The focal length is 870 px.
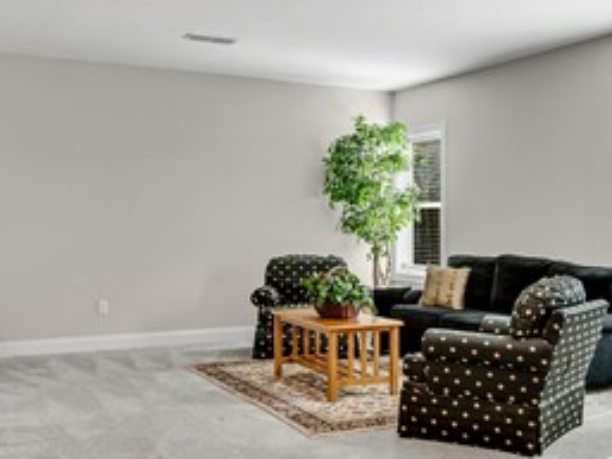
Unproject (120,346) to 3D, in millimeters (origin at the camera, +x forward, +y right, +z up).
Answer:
(7953, -1606, -1014)

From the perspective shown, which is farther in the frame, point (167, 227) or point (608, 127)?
point (167, 227)

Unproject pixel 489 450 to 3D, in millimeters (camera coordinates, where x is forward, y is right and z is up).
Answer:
(4359, 925, -1105)

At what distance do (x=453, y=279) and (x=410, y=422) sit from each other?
2551 millimetres

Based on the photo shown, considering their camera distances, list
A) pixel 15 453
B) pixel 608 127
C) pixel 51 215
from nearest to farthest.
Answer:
1. pixel 15 453
2. pixel 608 127
3. pixel 51 215

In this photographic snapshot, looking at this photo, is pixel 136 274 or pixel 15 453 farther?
pixel 136 274

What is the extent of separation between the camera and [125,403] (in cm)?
568

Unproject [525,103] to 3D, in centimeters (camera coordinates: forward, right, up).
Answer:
(714, 184, 106)

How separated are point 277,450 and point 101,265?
390cm

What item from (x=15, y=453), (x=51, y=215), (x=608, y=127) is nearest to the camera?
(x=15, y=453)

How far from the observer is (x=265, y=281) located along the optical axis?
26.4 feet

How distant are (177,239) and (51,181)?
47.8 inches

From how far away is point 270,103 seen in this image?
8.57 m

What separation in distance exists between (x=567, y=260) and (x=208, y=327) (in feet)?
11.3

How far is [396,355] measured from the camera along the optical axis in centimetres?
568

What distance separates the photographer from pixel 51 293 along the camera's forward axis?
304 inches

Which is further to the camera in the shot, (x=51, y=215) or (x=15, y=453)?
(x=51, y=215)

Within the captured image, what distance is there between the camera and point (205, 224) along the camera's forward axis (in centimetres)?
833

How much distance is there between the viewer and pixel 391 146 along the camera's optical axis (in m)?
8.29

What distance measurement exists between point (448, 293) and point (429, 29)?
2.13m

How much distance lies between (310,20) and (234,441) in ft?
9.66

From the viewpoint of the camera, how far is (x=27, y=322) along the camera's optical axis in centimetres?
763

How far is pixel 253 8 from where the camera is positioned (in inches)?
228
